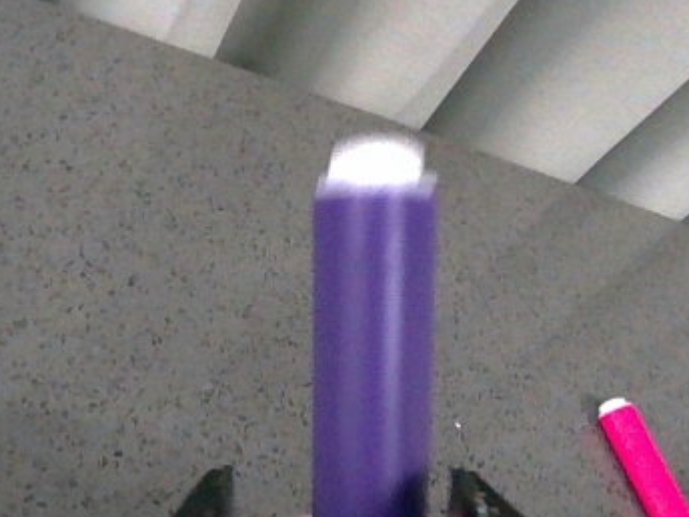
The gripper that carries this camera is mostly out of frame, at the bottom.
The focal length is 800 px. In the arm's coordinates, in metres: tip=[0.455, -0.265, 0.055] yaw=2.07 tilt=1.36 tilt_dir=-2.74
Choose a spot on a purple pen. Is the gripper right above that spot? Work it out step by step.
Purple pen: pixel (377, 199)
Where the gripper would land: (329, 500)
Gap right in the picture ≈ -0.012 m (as if seen from straight overhead; perspective puts the point's pixel right of the landing spot)
Gap up in the picture ≈ 0.016 m
Picture right, in the arm's axes = (cos(yaw), sin(yaw)) = (cos(2.07), sin(2.07)) = (-0.479, 0.878)
Picture up, in the arm's axes = (-sin(yaw), cos(yaw)) = (-0.878, -0.479)
Move = gap right × picture right + gap up × picture up = -0.012 × (-0.479, 0.878) + 0.016 × (-0.878, -0.479) = (-0.008, -0.018) m
Target = tip + move = (0.455, -0.265) + (-0.008, -0.018) = (0.447, -0.283) m
Length of the move = √((-0.008)² + (-0.018)²) = 0.01970 m
Lined up (within 0.02 m)? 0.01970 < 0.02, so yes
